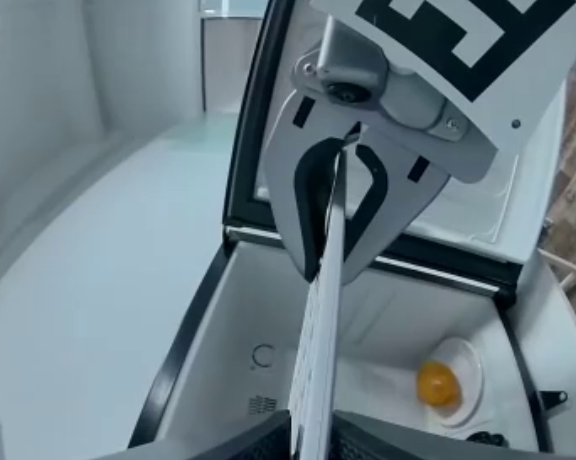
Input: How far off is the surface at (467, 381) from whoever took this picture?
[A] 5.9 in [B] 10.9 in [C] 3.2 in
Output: B
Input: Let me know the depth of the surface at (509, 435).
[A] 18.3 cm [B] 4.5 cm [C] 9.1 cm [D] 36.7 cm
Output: A
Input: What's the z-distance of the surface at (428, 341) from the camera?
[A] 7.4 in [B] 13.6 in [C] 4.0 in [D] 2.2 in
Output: B
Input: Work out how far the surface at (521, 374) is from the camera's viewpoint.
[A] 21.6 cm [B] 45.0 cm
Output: A
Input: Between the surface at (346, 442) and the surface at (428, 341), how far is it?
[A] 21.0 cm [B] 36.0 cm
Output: B
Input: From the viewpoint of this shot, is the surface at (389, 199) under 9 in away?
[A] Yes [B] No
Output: A
